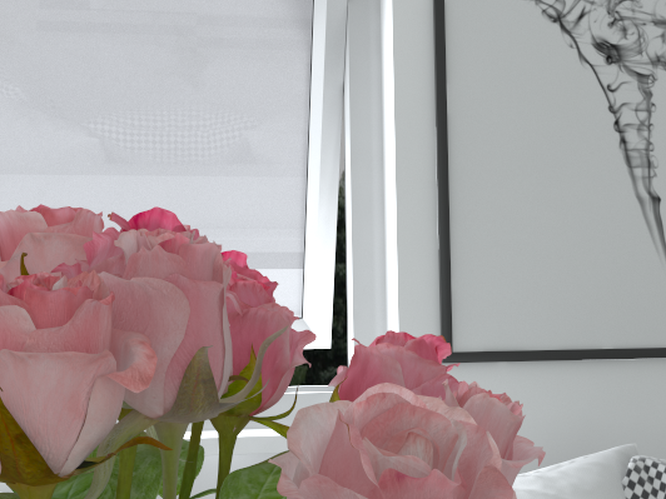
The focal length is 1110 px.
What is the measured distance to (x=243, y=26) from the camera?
2.24m

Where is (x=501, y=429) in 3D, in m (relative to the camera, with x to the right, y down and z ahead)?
(0.06, 0.06, 0.40)

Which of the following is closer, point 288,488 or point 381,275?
point 288,488

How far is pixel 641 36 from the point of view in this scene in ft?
6.95

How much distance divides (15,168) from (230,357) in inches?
80.9

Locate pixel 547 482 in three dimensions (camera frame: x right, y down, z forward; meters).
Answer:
(0.32, 0.35, 1.64)

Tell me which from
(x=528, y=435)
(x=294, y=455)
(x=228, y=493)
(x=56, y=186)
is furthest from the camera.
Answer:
(x=56, y=186)

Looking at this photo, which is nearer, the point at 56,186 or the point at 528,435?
the point at 528,435

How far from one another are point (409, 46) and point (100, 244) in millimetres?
1737

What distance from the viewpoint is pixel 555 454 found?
6.66ft

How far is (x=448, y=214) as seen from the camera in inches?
80.1

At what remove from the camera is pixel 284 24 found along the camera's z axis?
88.4 inches

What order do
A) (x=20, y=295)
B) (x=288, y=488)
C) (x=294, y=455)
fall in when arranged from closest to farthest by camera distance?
(x=288, y=488)
(x=294, y=455)
(x=20, y=295)

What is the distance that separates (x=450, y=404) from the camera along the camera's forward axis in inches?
15.7

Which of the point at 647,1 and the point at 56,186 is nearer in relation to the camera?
the point at 647,1

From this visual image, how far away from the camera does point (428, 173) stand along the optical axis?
205 cm

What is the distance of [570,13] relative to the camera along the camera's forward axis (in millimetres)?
2108

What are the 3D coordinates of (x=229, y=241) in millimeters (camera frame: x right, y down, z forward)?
(-222, -16, 2429)

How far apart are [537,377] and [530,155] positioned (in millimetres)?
416

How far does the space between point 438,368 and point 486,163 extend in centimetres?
158

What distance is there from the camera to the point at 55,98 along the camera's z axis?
7.42 ft

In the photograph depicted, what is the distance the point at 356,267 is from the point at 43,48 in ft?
2.44

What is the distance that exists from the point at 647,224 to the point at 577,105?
0.26 meters
